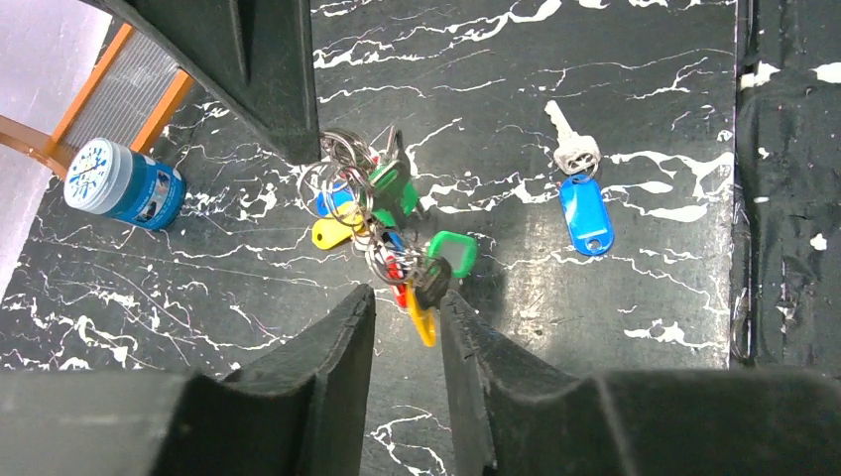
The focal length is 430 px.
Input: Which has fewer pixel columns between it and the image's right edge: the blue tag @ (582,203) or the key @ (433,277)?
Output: the blue tag
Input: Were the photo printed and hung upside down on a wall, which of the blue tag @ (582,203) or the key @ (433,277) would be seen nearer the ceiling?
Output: the key
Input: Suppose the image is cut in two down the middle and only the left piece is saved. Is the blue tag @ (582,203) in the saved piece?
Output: no
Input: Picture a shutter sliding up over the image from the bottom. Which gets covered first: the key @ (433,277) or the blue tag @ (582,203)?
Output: the key
